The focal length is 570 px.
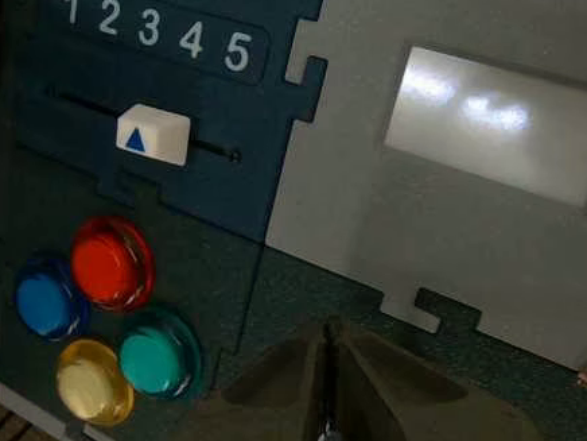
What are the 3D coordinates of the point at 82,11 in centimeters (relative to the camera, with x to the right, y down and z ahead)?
(-6.4, -6.4, 17.6)

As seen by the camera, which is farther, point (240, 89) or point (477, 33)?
point (240, 89)

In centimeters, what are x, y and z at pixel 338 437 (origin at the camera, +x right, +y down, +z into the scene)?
(1.4, 6.5, 17.0)

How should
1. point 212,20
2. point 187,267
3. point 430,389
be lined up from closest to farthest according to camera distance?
point 430,389
point 212,20
point 187,267

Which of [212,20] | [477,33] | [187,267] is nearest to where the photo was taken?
[477,33]

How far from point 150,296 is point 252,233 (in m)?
0.045

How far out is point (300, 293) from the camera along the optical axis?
165 millimetres

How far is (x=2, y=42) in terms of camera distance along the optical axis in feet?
0.633

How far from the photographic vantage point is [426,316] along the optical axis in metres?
0.151

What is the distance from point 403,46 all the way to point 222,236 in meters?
0.074

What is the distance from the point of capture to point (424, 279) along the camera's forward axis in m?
0.150

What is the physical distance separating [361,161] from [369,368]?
0.064 m

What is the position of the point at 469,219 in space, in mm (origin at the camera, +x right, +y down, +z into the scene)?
(44, 0, 142)

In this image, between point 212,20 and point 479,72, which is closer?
point 479,72

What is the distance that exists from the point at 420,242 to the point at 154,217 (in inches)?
3.29

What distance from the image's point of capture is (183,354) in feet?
0.598

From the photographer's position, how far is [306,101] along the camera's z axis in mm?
153

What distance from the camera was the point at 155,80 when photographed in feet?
0.558

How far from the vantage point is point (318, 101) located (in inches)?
5.98

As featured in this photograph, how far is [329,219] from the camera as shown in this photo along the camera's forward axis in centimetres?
15.7

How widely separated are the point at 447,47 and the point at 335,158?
3.9 cm

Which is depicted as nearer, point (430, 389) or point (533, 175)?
point (430, 389)

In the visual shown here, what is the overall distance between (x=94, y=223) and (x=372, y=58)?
0.340 ft
